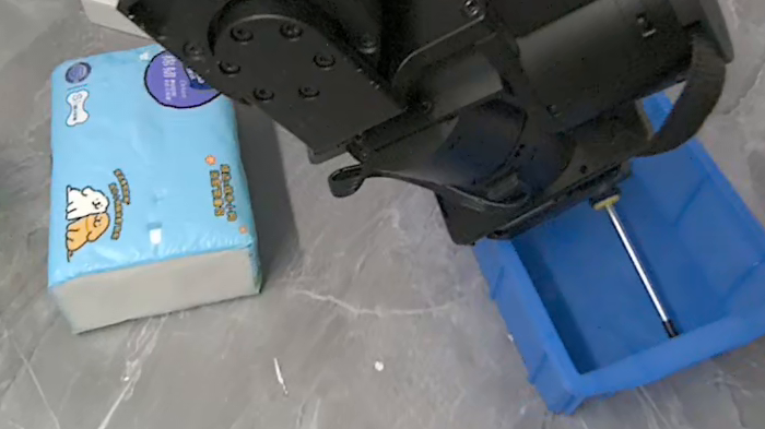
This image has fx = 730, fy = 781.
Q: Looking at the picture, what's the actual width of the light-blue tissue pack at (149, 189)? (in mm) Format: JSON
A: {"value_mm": 96}
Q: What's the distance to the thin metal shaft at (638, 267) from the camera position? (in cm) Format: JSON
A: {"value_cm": 41.8}
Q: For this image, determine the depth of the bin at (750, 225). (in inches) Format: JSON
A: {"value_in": 14.2}
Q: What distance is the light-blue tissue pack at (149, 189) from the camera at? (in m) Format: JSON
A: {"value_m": 0.369}
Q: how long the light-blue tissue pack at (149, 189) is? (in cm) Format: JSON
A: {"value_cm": 14.1}
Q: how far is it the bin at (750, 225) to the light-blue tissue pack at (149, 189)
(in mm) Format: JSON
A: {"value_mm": 297}
